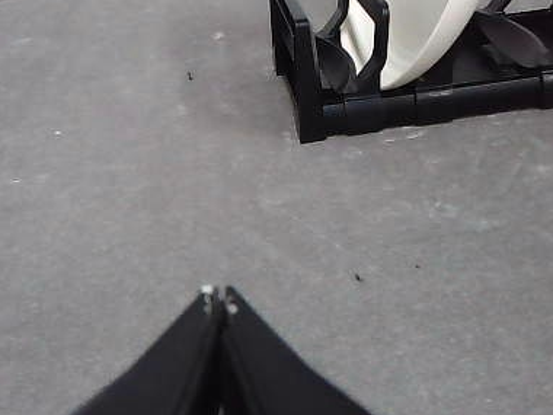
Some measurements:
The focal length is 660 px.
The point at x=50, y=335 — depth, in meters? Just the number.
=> 0.292
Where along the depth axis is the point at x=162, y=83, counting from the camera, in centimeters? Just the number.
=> 49.9
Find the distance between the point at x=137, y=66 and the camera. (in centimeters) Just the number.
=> 52.8
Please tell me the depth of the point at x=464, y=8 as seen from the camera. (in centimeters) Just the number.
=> 35.2
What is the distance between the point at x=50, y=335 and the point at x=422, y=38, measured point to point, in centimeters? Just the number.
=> 26.9
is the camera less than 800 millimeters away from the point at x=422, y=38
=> yes
